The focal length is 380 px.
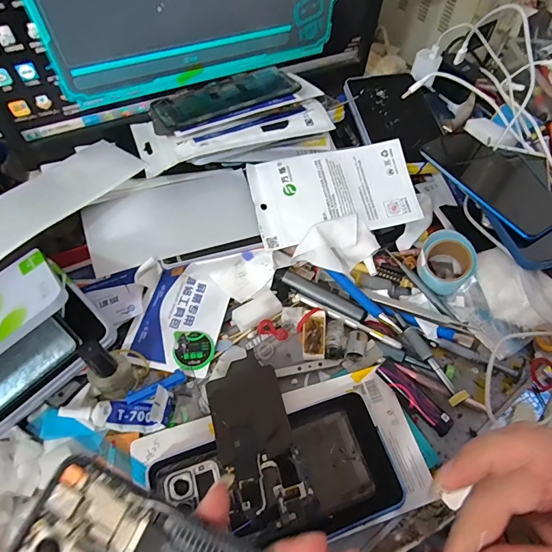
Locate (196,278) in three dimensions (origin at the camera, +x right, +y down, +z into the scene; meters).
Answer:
(-0.081, 0.003, 0.404)

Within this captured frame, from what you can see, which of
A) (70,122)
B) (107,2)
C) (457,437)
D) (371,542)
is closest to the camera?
(371,542)

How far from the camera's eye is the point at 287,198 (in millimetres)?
412

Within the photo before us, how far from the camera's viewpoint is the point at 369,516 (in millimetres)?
283

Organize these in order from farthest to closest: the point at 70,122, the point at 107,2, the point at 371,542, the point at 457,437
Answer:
the point at 70,122 → the point at 107,2 → the point at 457,437 → the point at 371,542

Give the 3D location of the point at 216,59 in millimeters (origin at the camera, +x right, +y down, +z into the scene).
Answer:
(-65, -242, 444)

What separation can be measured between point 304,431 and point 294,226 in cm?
20.5

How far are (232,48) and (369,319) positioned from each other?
13.34 inches

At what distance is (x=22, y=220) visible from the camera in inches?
14.61

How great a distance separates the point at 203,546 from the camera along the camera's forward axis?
169 millimetres

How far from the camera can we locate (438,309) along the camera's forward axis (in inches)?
15.32

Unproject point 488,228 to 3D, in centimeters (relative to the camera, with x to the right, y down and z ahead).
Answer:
(23.0, -5.1, 39.7)

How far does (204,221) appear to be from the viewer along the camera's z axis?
403 millimetres

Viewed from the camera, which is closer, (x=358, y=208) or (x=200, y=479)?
(x=200, y=479)

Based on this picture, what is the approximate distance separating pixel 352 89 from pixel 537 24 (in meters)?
0.393

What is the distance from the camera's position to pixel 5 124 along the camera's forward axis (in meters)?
0.395

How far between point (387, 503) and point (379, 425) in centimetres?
6.2

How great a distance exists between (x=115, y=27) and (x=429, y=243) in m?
0.366

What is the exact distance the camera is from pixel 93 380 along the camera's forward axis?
325mm

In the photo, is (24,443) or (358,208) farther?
(358,208)

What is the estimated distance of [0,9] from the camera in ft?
1.084

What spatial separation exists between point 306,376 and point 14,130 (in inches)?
14.80

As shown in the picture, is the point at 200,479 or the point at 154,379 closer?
the point at 200,479
